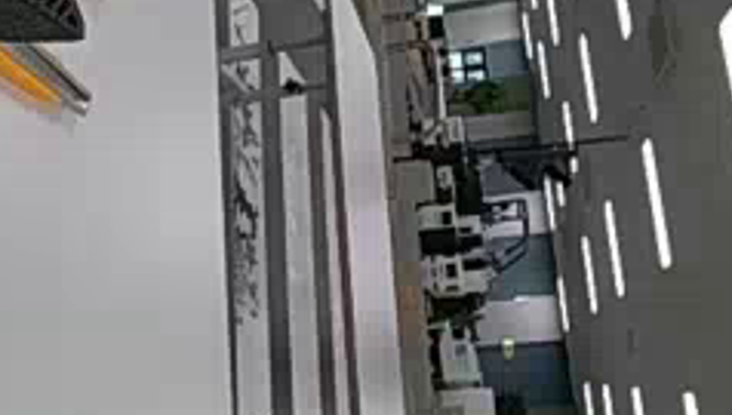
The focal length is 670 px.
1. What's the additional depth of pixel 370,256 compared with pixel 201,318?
0.91 m.
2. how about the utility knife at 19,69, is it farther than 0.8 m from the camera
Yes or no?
No.
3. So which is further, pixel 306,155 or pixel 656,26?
Pixel 656,26.
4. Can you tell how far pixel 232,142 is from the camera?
2.85 m.
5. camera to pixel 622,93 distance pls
7.67 m.
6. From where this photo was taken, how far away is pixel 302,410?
3.36 m.
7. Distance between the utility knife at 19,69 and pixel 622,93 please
8.01 m.
